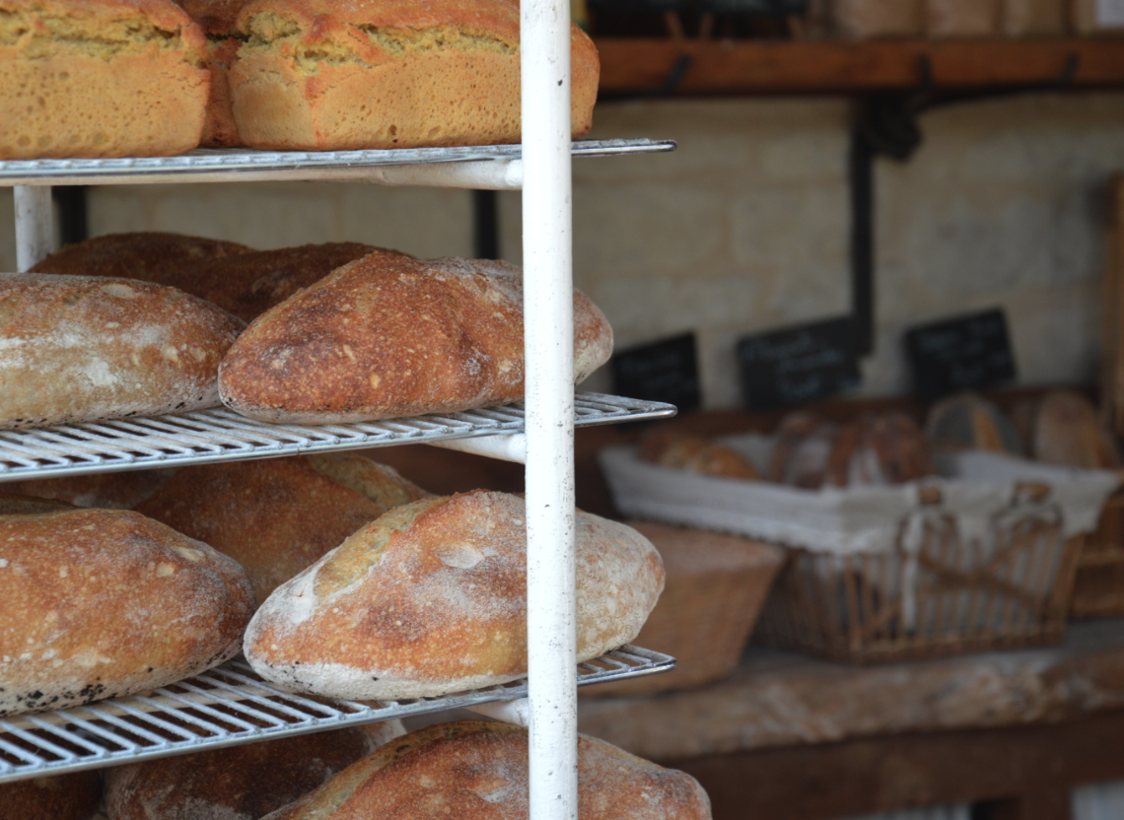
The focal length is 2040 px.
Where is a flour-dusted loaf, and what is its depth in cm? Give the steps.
Pixel: (441, 602)
Edge pixels: (248, 640), (660, 562)
Span in the image = √((660 − 248)² + (640 − 562)²) = 419 px
True span ≈ 28.6 cm
Distance from the camera = focal length × true span ÷ span in the image = 2040 × 28.6 ÷ 419 = 139.2 cm
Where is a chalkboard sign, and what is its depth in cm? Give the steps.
Pixel: (798, 364)
Edge pixels: (741, 378), (854, 350)
Span in the image = √((854 − 741)² + (378 − 350)²) = 116 px
True span ≈ 13.9 cm
Distance from the camera = focal length × true span ÷ span in the image = 2040 × 13.9 ÷ 116 = 244.4 cm
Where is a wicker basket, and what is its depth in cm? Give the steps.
Pixel: (932, 588)
Edge pixels: (761, 622), (1076, 562)
Span in the image = √((1076 − 761)² + (622 − 562)²) = 321 px
True span ≈ 33.9 cm
Distance from the camera = focal length × true span ÷ span in the image = 2040 × 33.9 ÷ 321 = 215.4 cm
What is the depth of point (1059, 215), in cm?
259.7
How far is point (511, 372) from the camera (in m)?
1.430
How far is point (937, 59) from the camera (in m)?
2.253
